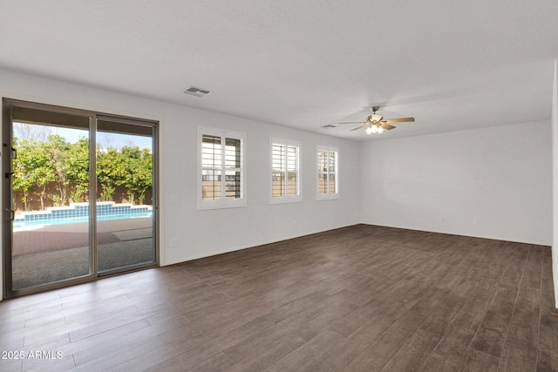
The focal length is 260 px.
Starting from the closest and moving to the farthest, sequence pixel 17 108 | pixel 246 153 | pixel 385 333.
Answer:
pixel 385 333 → pixel 17 108 → pixel 246 153

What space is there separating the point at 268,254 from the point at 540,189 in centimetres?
586

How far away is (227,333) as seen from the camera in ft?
7.64

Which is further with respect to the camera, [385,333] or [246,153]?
[246,153]

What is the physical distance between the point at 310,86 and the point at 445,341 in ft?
10.2

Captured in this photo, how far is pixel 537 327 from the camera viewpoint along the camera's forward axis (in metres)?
2.43

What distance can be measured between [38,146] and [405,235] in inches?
287

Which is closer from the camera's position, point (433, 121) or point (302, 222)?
point (433, 121)

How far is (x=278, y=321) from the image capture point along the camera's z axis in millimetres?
2543

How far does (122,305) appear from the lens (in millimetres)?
2879

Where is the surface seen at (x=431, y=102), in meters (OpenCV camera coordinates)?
(2.44, -1.34, 4.19)

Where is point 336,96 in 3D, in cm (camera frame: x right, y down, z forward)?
(86, -135, 392)

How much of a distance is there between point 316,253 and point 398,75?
328 cm

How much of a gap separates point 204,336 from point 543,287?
4205mm

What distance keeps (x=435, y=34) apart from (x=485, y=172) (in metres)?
5.35

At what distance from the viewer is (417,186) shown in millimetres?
7312

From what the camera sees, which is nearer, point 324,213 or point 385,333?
point 385,333

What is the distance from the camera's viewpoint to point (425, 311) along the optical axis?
273cm

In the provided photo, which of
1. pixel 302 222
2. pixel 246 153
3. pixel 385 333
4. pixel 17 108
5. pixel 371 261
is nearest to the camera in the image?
pixel 385 333

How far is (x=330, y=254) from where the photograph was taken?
488 cm

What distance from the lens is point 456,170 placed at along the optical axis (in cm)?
659

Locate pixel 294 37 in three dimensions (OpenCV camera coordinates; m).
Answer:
(0.13, -1.31, 2.30)

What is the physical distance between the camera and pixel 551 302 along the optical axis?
9.57 feet
